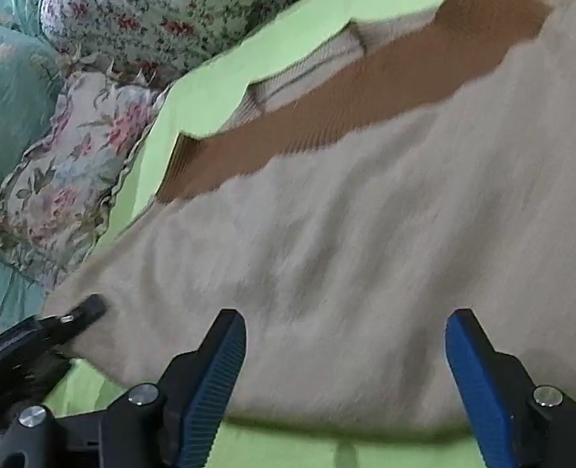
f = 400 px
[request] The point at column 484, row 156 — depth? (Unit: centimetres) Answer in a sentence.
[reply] In camera coordinates, the point at column 484, row 156 has a depth of 17.9 centimeters.
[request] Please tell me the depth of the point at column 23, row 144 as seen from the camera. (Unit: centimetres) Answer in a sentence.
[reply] The point at column 23, row 144 lies at roughly 63.7 centimeters from the camera.
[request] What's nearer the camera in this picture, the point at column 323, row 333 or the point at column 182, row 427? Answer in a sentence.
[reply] For the point at column 323, row 333 versus the point at column 182, row 427, closer to the camera is the point at column 182, row 427.
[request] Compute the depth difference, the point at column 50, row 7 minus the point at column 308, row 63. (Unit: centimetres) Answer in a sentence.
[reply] With the point at column 308, row 63 set to zero depth, the point at column 50, row 7 sits at 24.7 centimeters.
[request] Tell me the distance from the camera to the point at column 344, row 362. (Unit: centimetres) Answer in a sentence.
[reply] The distance from the camera to the point at column 344, row 362 is 18.0 centimeters.
